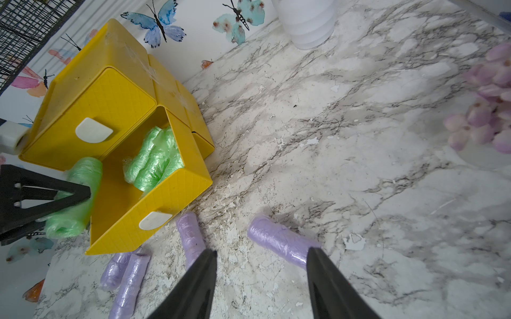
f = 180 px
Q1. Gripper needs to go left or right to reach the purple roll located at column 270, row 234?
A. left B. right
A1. B

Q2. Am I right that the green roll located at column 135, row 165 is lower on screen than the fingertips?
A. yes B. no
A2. B

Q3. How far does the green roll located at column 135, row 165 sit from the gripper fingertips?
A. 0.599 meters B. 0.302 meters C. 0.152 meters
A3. B

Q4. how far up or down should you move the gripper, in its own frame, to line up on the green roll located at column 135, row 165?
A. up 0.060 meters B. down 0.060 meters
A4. B

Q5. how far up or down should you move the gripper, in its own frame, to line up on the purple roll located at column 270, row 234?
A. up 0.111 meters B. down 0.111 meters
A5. B

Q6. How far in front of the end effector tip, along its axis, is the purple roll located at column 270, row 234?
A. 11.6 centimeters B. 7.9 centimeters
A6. A

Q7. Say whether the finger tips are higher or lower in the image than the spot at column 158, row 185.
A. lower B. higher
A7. A

